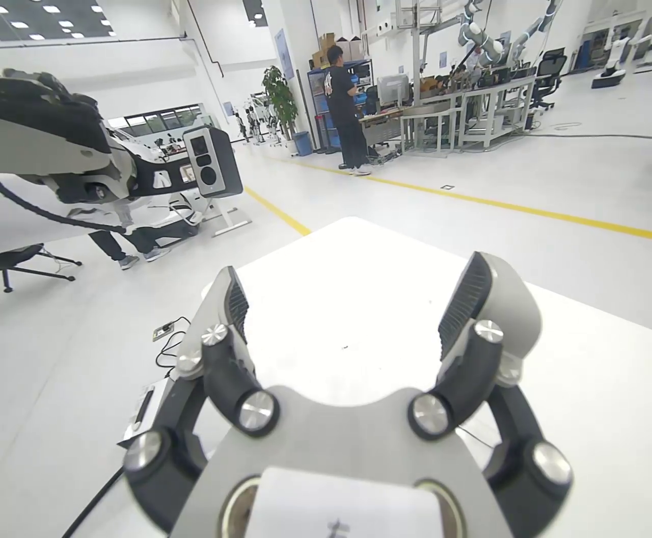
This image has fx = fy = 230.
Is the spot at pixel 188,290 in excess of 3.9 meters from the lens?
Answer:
no
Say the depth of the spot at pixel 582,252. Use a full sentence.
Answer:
The camera sees the spot at pixel 582,252 at a depth of 1.43 meters.
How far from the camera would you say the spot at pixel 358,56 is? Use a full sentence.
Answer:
Relative to the camera, the spot at pixel 358,56 sits at a depth of 4.35 meters.
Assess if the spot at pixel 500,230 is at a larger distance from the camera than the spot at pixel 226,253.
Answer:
no
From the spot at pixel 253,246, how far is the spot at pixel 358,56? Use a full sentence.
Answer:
The spot at pixel 358,56 lies at a distance from the spot at pixel 253,246 of about 4.36 meters.
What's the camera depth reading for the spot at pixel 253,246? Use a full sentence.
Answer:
From the viewpoint of this photo, the spot at pixel 253,246 is 2.35 meters away.
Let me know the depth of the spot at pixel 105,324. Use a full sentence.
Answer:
In camera coordinates, the spot at pixel 105,324 has a depth of 1.74 meters.
